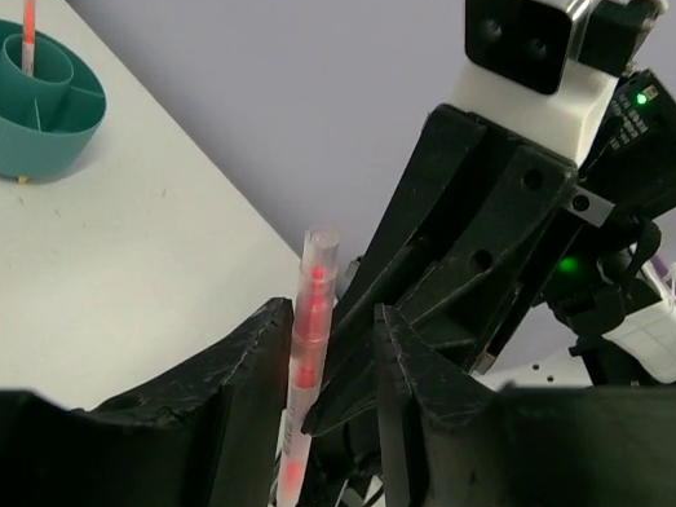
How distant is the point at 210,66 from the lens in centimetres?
76.7

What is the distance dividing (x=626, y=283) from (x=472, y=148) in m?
0.16

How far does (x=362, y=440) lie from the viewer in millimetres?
556

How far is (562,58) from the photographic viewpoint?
6.71 inches

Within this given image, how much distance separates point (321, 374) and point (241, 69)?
0.68m

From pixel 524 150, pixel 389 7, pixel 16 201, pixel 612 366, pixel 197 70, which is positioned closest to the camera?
pixel 524 150

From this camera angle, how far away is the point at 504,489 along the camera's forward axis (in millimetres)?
33

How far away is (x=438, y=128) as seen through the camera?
7.53 inches

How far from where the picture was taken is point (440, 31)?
0.64 m

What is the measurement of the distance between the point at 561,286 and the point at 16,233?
513 mm

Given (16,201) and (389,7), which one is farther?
(389,7)

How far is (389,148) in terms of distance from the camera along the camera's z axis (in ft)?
2.40

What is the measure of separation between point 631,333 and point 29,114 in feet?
1.91

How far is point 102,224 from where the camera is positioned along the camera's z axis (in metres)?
0.60

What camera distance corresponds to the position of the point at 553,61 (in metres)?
0.17

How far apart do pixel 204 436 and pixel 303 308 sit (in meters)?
0.07

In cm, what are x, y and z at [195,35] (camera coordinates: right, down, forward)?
(-21.0, -32.2, 75.3)

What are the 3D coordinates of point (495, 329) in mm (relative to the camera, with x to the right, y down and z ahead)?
(64, 31, 203)

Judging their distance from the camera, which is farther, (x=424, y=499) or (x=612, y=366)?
(x=612, y=366)

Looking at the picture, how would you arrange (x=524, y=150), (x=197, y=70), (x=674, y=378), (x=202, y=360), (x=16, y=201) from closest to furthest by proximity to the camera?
(x=202, y=360)
(x=524, y=150)
(x=674, y=378)
(x=16, y=201)
(x=197, y=70)

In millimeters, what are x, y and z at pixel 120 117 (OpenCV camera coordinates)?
(-300, -188, 705)

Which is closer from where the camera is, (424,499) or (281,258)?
(424,499)

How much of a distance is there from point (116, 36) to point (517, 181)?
0.81 meters
